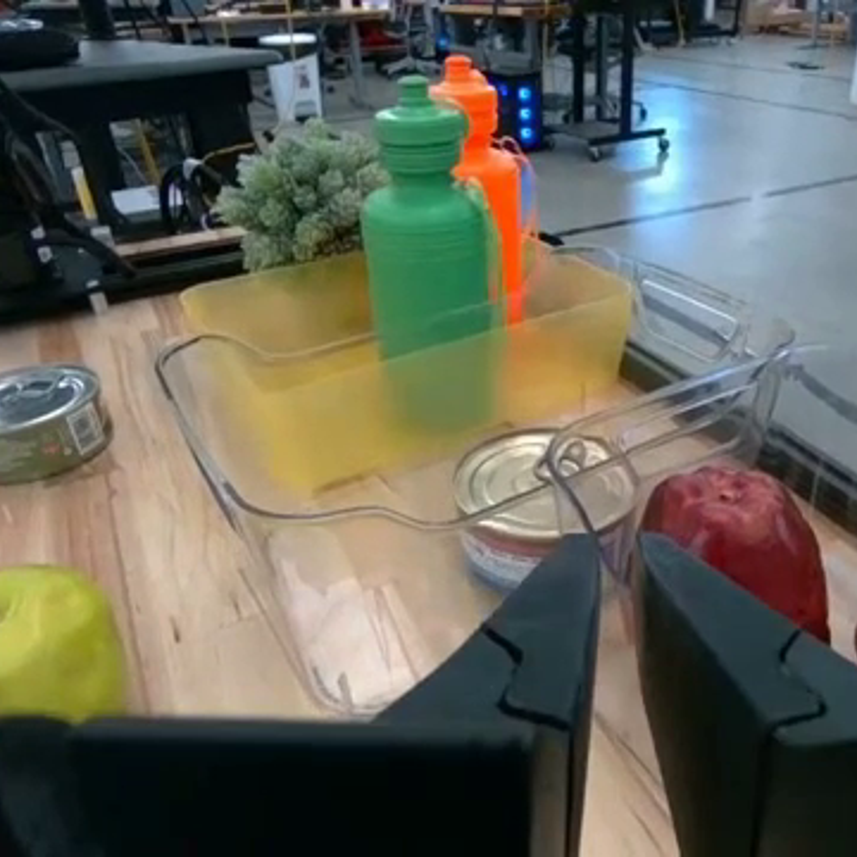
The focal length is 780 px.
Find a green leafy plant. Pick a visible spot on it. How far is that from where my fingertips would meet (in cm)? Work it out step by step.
Where the fingertips would meet: at (616, 564), depth ≈ 10.9 cm
Green leafy plant: at (310, 179), depth ≈ 55.1 cm
Ahead = object depth - fingertip depth = 55.1 - 10.9 = 44.2 cm
Right of the fingertips ≈ -17.5 cm
Down from the fingertips ≈ -20.0 cm
Total distance = √(ahead² + right² + down²) = √(44.2² + (-17.5)² + (-20.0)²) = 51.6 cm
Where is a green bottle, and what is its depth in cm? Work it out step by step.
Position in the image: (427, 222)
Edges: (408, 76), (452, 426)
Apparent size = √((452 - 408)² + (426 - 76)²) = 353 px
Actual size ≈ 19.4 cm
Distance from the camera = focal length × actual size / apparent size = 780 × 19.4 / 353 = 42.9 cm
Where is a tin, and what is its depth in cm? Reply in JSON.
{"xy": [510, 536], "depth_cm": 32.8}
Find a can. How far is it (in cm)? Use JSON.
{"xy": [24, 424], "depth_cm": 43.0}
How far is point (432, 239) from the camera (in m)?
0.416
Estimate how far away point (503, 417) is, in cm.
48.2
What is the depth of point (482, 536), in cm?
33.7
